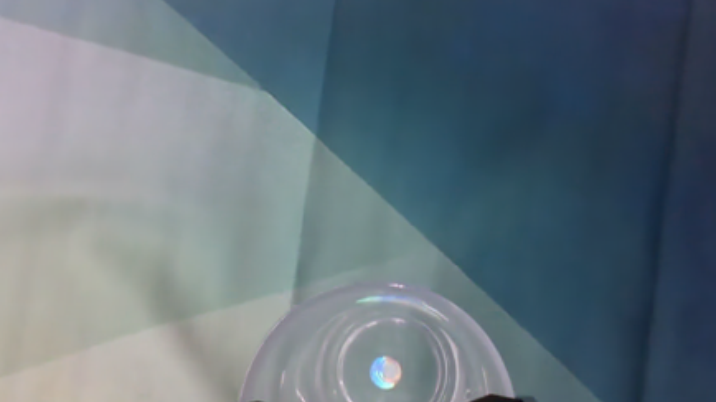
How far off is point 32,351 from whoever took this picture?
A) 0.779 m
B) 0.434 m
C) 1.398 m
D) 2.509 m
B) 0.434 m
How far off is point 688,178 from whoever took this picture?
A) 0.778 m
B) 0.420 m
B) 0.420 m
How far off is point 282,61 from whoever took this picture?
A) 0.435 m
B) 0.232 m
A) 0.435 m
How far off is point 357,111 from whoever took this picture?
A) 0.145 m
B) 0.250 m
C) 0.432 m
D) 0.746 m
C) 0.432 m
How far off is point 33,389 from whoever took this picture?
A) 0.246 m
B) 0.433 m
B) 0.433 m
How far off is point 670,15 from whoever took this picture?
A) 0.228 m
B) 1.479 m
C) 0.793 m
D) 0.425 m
D) 0.425 m
